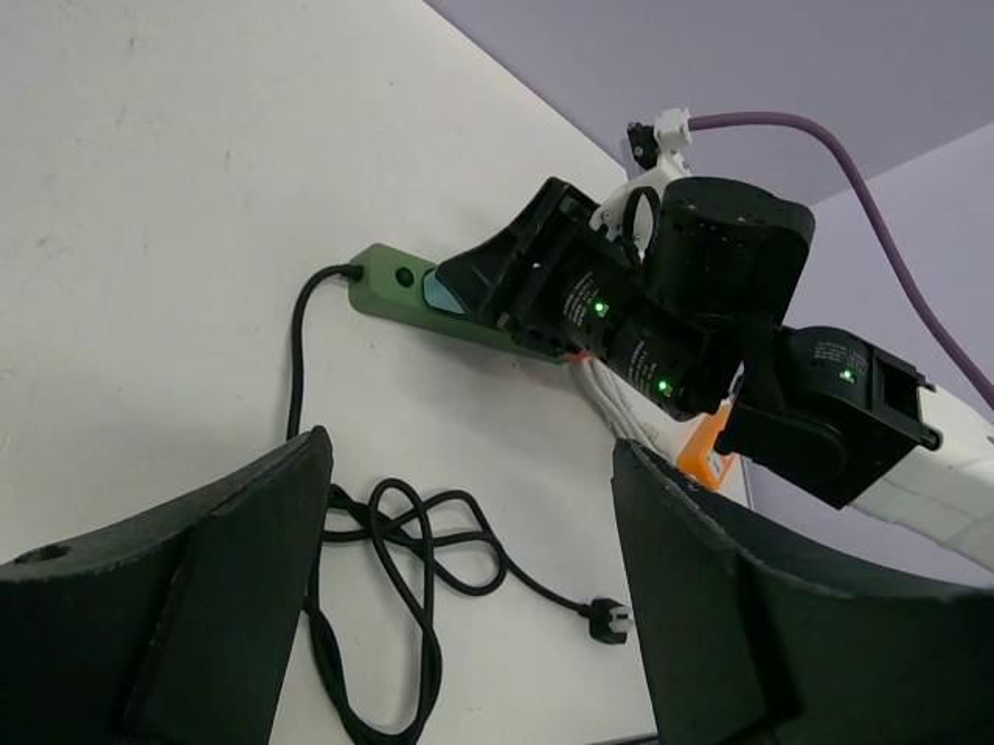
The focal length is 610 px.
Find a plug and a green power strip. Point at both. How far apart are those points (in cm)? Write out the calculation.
Plug: at (609, 620), depth ≈ 52.9 cm
Green power strip: at (389, 294), depth ≈ 44.4 cm
Offset in the image plane ≈ 32.6 cm
Depth offset = 52.9 - 44.4 = 8.5 cm
Straight-line distance = sqrt(offset in the image plane^2 + depth offset^2) = sqrt(32.6^2 + 8.5^2) = 33.7 cm
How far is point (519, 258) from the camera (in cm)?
37.7
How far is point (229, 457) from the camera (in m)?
0.358
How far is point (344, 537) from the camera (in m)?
0.386
